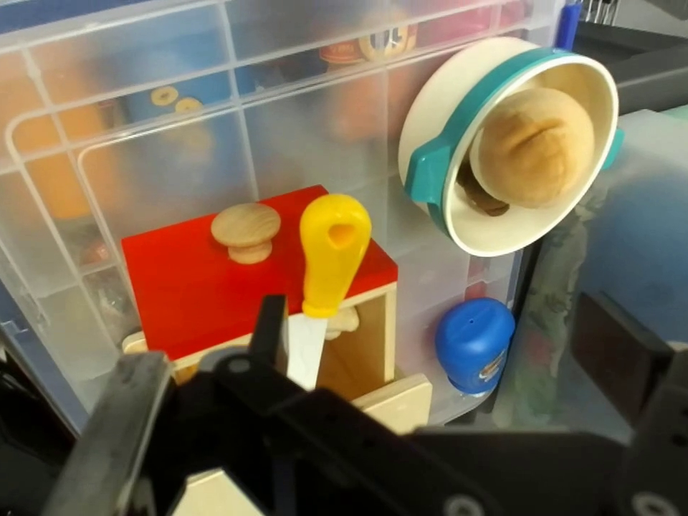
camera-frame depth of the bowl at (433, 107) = 29.5 cm
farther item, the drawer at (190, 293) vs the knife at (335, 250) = The drawer
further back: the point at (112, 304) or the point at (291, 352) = The point at (112, 304)
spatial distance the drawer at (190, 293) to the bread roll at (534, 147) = 16.7 cm
